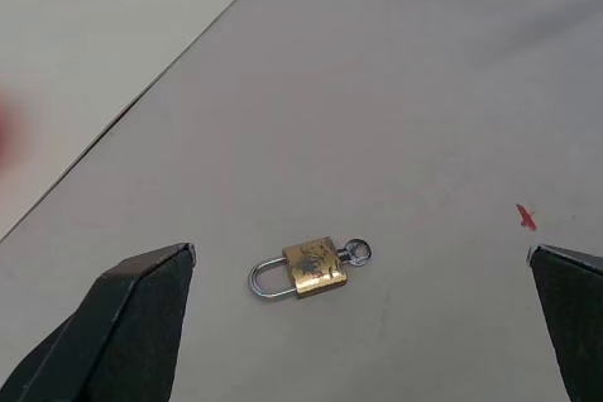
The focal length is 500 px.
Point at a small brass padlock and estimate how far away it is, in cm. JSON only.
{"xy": [315, 261], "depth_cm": 22.2}
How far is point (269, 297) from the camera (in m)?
0.215
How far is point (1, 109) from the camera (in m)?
0.267
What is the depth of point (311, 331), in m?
0.208
